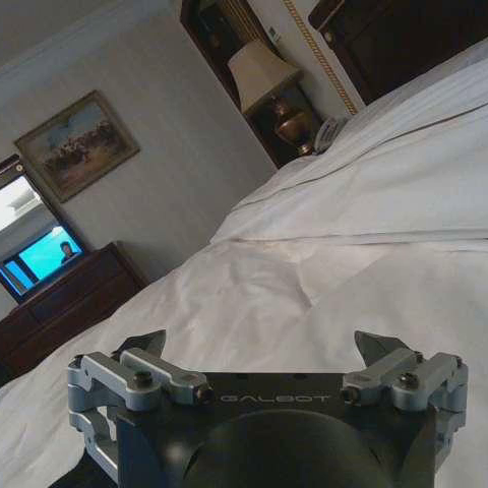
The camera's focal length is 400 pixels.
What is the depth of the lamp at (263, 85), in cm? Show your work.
Physical size ≈ 60.4 cm
Edges: (229, 60), (311, 121)
Size in the image = sqrt((311 - 229)^2 + (121 - 60)^2) = 102 px
Depth = focal length * physical size / size in the image = 400 * 60.4 / 102 = 236.9 cm
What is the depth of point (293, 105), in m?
2.381
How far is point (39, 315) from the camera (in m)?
2.851
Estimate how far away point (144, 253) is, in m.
3.495
